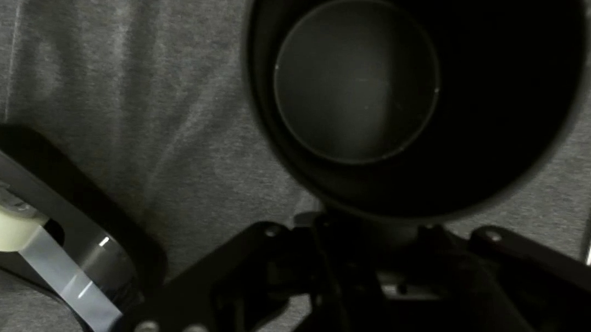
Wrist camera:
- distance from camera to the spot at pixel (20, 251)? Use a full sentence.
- As far as I can tell, the spot at pixel (20, 251) is 20.2 cm from the camera.
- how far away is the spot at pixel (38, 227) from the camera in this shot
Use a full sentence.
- Measured from the camera, the spot at pixel (38, 227) is 20.2 cm away.
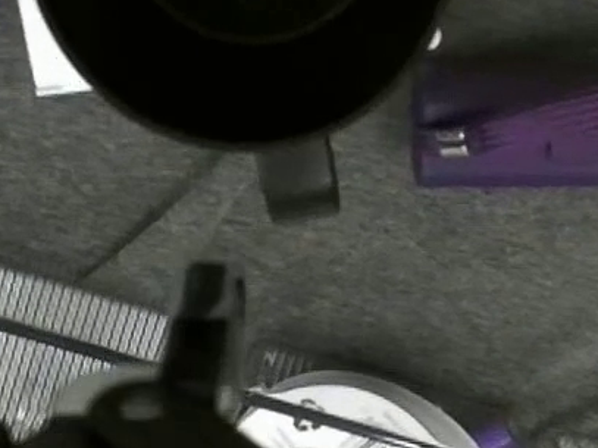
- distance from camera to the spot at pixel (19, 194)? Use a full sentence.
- As far as I can tell, the spot at pixel (19, 194) is 35.6 cm from the camera.
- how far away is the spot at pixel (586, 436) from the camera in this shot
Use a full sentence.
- Measured from the camera, the spot at pixel (586, 436) is 39.2 cm away.
